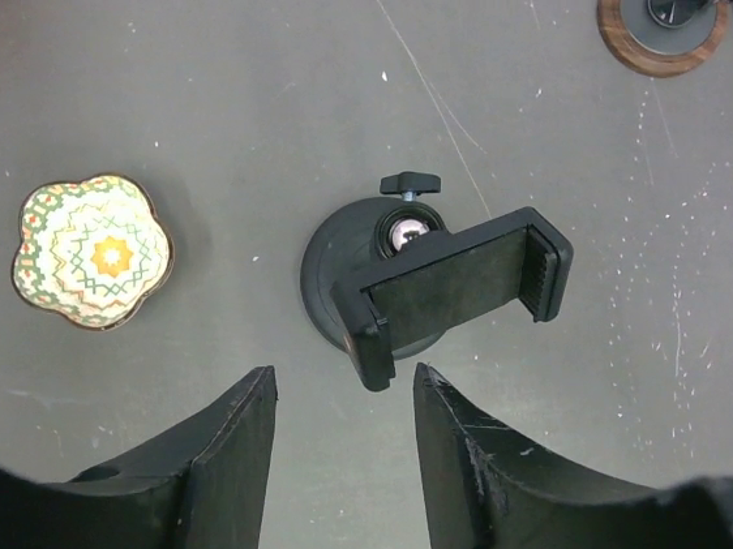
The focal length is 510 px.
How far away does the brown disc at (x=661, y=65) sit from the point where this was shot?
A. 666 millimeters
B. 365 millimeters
B
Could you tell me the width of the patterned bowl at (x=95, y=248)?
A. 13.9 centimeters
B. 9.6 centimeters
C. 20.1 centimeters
B
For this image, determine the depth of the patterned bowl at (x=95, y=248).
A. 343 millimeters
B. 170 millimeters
A
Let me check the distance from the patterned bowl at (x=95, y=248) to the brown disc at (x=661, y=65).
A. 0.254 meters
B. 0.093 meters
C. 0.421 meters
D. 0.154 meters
C
